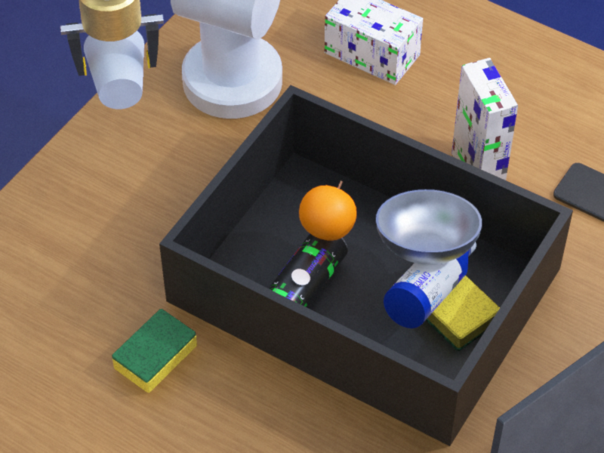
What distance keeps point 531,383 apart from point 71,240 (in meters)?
0.61

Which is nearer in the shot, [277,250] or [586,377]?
[586,377]

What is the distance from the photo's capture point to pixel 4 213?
2.03m

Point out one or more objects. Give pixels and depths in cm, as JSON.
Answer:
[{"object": "bottle", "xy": [423, 290], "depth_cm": 182.1}, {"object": "coin", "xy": [300, 277], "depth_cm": 189.1}]

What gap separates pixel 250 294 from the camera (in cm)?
181.4

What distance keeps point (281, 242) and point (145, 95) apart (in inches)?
12.64

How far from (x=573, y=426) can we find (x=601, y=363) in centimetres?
9.4

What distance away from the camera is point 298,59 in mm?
2196

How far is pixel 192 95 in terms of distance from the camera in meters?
2.12

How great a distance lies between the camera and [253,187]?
200.8 centimetres

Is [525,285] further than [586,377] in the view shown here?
Yes

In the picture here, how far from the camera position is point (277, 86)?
2.13 m

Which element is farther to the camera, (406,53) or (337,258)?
(406,53)

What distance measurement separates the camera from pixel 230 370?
6.163 feet

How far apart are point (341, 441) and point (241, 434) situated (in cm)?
11.8

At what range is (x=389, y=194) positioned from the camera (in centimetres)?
203.5

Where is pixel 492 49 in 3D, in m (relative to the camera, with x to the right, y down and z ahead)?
(0.271, -0.252, 2.208)

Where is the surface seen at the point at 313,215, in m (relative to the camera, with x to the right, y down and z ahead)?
(0.014, -0.013, 1.880)
